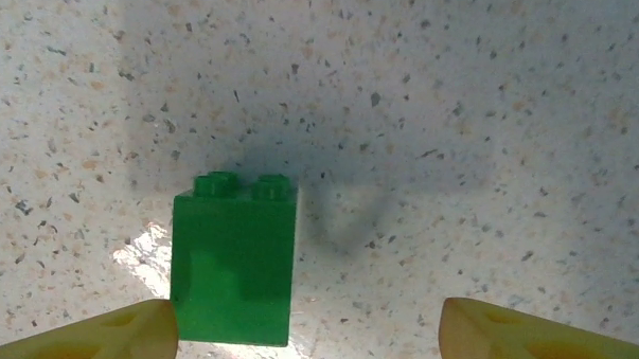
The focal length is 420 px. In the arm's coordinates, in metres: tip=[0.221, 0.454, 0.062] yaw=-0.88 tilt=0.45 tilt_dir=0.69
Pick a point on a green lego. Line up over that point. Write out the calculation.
Green lego: at (232, 228)
Spot straight below the gripper: (306, 268)
Offset right in the picture ~ -0.020 m
Offset up in the picture ~ 0.019 m
Picture right, in the arm's axes = (cos(yaw), sin(yaw)) = (cos(-0.88), sin(-0.88)) = (0.637, -0.771)
Picture up, in the arm's axes = (-sin(yaw), cos(yaw)) = (0.771, 0.637)
Move = offset right * picture right + offset up * picture up = -0.020 * (0.637, -0.771) + 0.019 * (0.771, 0.637) = (0.002, 0.028) m
Target = tip + move = (0.221, 0.454) + (0.002, 0.028) = (0.223, 0.482) m
Distance to move = sqrt(0.002**2 + 0.028**2) = 0.028 m
Lined up before moving (within 0.02 m)? 0.028 >= 0.02, so no
